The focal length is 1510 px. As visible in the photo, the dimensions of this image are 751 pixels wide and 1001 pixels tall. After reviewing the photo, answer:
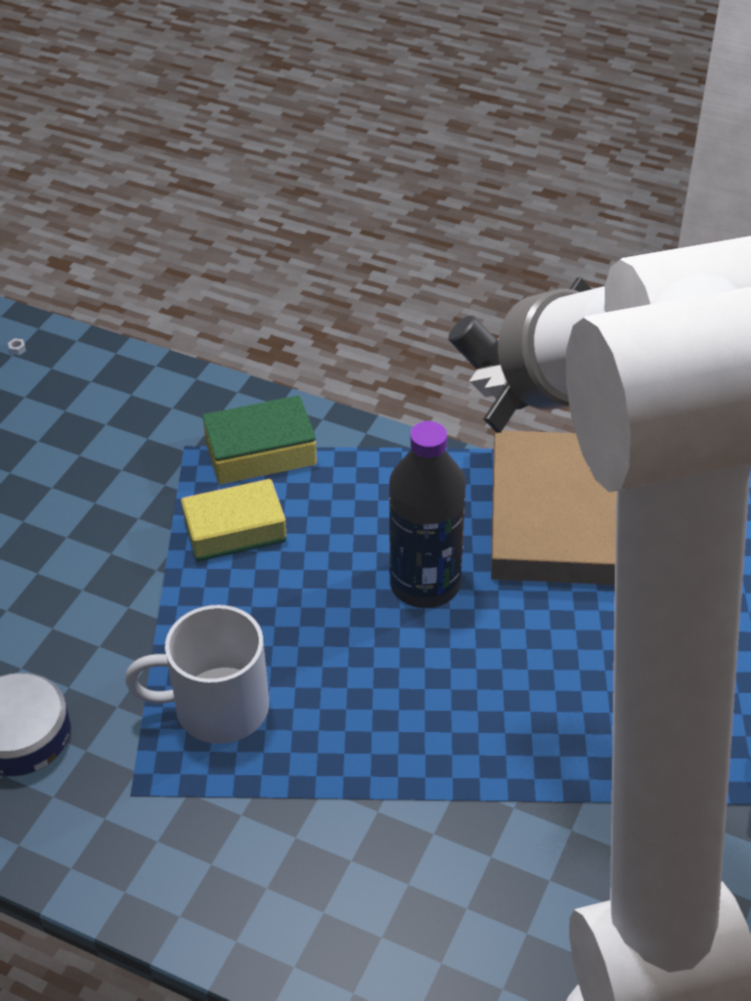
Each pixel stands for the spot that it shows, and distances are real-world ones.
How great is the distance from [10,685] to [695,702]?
25.75 inches

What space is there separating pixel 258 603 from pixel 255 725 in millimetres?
137

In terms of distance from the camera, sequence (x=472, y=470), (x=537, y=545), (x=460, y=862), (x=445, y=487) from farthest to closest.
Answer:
(x=472, y=470) > (x=537, y=545) > (x=445, y=487) > (x=460, y=862)

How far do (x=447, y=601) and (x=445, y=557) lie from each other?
62mm

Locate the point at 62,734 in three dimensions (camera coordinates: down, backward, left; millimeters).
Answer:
(191, -1235, 256)

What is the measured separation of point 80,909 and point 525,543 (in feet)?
1.64

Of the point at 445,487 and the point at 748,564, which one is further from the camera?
the point at 748,564

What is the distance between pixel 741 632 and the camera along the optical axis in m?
1.33

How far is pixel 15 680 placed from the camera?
1.26 metres

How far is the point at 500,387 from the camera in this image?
3.349 ft

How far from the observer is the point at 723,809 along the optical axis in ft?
2.85

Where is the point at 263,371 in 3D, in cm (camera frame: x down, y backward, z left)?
(-22.9, -268.7, 19.9)

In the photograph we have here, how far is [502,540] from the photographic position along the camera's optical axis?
136.5cm

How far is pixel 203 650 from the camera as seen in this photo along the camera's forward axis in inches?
50.30

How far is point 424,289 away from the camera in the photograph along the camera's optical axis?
2.84 meters

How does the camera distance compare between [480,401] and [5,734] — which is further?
[480,401]

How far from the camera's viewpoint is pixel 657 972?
3.000 feet

